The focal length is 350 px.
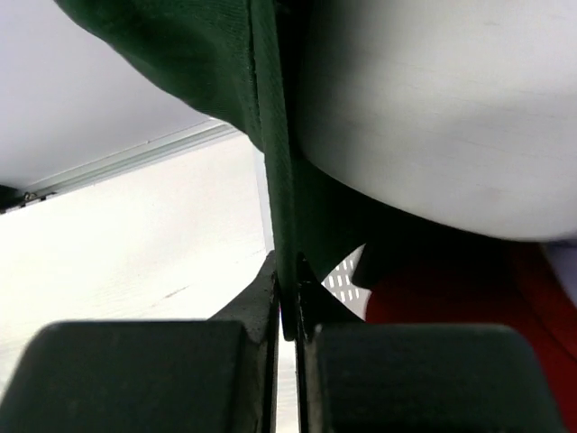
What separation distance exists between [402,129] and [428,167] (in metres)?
0.014

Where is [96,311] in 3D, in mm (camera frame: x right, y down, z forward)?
(-186, 88, 333)

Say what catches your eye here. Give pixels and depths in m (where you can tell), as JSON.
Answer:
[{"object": "white cap", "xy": [433, 118], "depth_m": 0.097}, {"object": "white mesh basket", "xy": [344, 279]}, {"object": "dark green cap", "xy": [194, 63]}, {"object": "red cap", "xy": [460, 299]}]

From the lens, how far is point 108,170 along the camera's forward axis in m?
0.368

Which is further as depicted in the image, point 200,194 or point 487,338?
point 200,194

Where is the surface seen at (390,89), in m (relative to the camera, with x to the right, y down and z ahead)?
(0.028, -0.036, 0.099)

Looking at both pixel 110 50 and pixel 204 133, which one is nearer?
pixel 110 50

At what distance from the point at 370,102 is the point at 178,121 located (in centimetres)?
28.2

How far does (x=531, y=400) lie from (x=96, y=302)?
373 mm

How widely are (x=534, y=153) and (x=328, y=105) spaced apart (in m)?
0.060

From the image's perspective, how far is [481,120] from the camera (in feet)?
0.303

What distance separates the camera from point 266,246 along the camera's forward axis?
301 millimetres

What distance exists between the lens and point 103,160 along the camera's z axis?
0.375 metres

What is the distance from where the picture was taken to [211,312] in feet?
0.995

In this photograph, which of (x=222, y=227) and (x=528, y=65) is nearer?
(x=528, y=65)

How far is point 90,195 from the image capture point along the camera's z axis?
0.358 m

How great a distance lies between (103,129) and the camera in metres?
0.345

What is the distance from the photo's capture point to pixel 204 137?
1.101 ft
